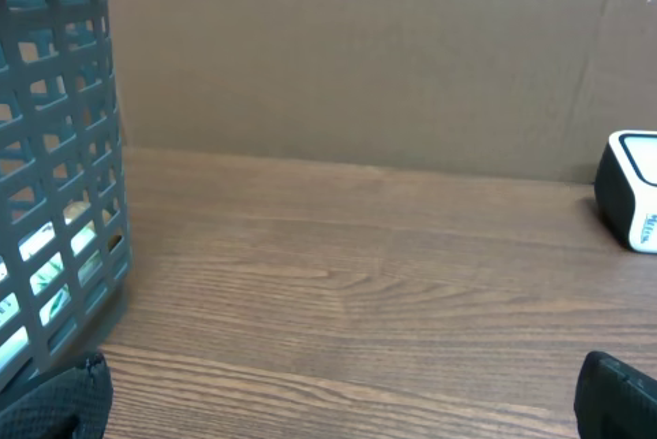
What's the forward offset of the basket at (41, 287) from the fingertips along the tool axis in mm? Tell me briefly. Around 129 mm to go.
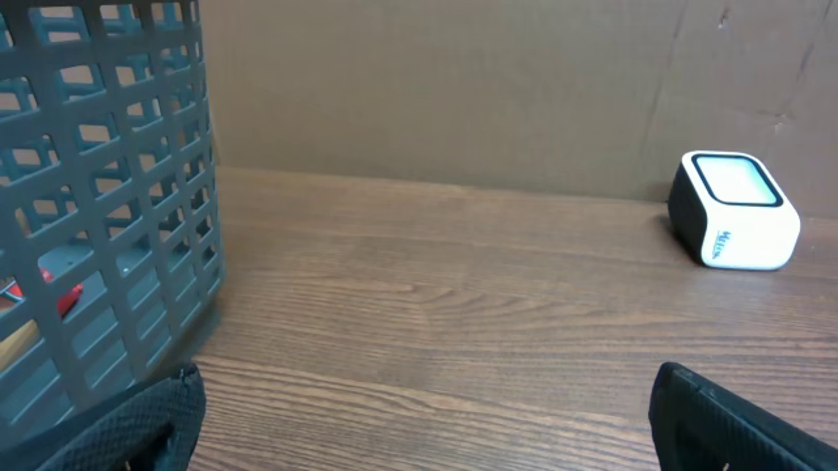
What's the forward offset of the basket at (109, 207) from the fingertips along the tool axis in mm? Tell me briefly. Around 121 mm to go.
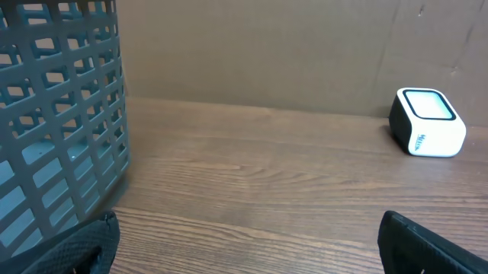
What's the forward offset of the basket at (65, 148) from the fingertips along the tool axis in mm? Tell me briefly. Around 116 mm to go.
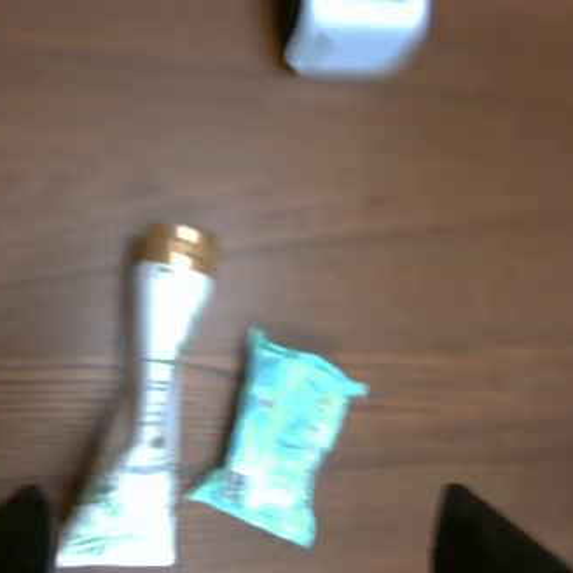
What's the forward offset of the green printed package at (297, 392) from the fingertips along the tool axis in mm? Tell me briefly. Around 245 mm to go.
